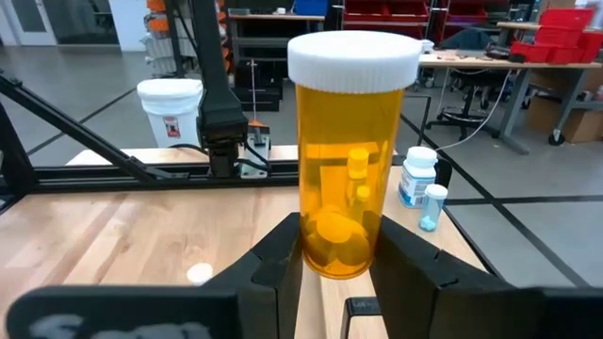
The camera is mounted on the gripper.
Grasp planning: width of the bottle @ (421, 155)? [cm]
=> 4.5
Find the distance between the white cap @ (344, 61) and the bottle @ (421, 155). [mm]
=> 400
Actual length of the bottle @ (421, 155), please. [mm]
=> 91
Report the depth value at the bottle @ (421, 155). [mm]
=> 428
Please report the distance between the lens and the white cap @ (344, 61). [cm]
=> 6.1
